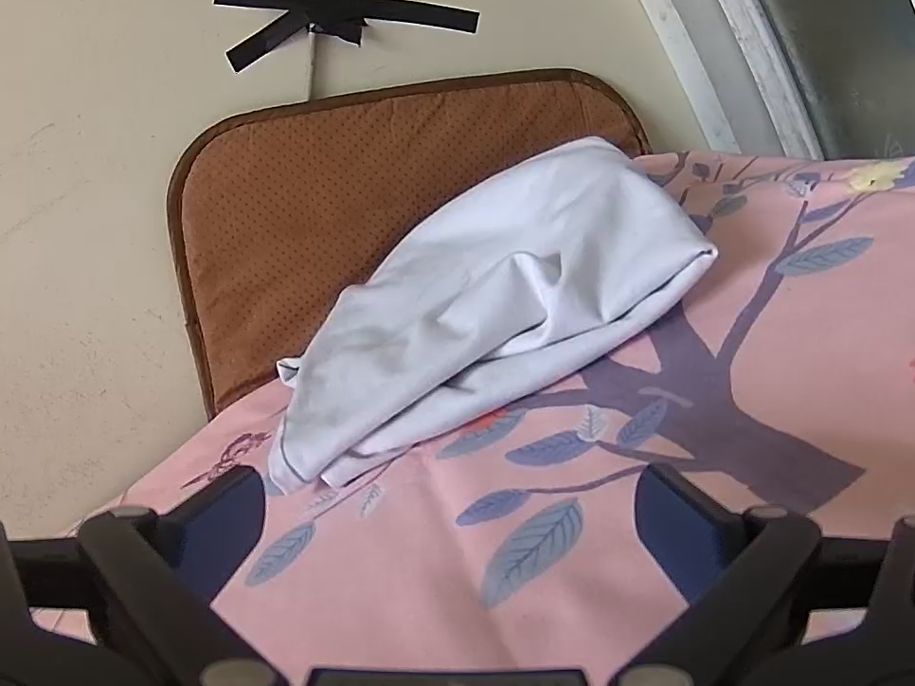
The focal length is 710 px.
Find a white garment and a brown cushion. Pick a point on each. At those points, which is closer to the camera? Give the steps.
White garment: pixel (565, 253), depth: about 32.3 cm
Brown cushion: pixel (286, 202), depth: about 53.5 cm
Depths: 32.3 < 53.5
Closer to the camera: white garment
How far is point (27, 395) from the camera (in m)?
0.524
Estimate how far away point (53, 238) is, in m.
0.513
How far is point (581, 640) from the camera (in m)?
0.170
